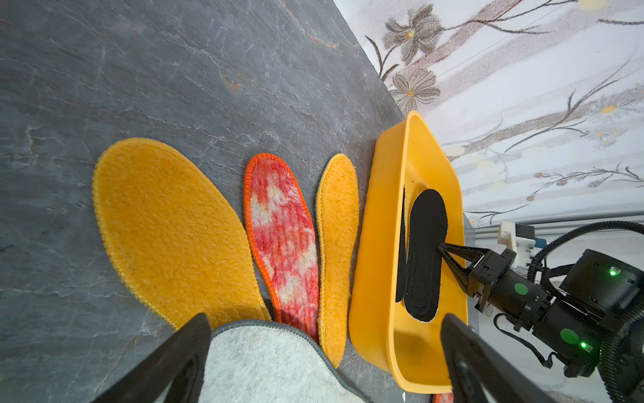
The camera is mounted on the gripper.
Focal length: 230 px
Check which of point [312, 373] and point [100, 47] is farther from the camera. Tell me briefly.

Out of point [312, 373] and point [100, 47], the one further from the camera is point [312, 373].

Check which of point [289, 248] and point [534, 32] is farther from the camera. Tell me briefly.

Out of point [289, 248] and point [534, 32], the one further from the camera is point [534, 32].

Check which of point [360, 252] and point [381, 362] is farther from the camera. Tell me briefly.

Out of point [360, 252] and point [381, 362], the one further from the camera is point [360, 252].

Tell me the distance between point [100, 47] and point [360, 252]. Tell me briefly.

Going straight from point [100, 47] to point [360, 252] covers 28.9 cm.

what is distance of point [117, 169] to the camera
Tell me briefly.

The depth of point [117, 169] is 14.1 cm.

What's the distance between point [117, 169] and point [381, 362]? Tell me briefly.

The vector from point [117, 169] to point [381, 362] has a length of 26.6 cm.

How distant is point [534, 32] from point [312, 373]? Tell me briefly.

The distance from point [312, 373] to point [534, 32] is 56.1 cm.

